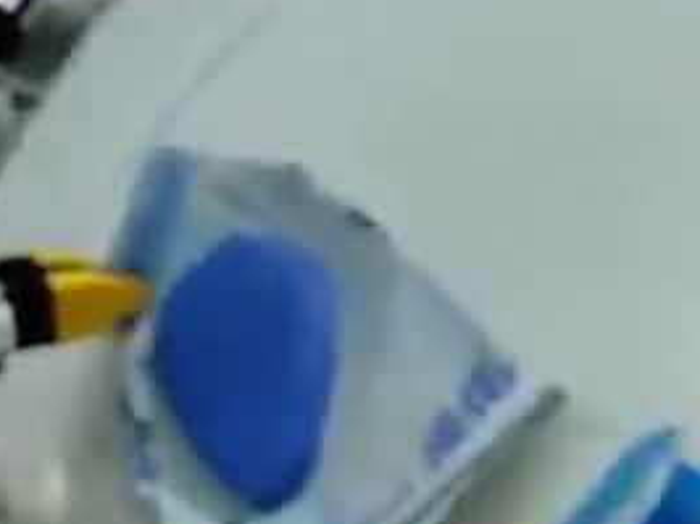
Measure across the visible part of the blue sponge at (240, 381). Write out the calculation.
Real size ≈ 8.5 cm
Opposite edges: (224, 485), (263, 235)
Size in pixels = √((263 - 224)² + (485 - 235)²) = 253 px
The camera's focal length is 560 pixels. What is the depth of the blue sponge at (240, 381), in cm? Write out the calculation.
Distance = focal length × real size / size in pixels = 560 × 8.5 / 253 = 18.8 cm
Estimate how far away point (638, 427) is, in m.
0.10
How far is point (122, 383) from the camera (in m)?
0.26
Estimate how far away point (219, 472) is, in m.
0.17
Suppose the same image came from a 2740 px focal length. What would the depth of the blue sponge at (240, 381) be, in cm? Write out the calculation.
Distance = focal length × real size / size in pixels = 2740 × 8.5 / 253 = 92.1 cm
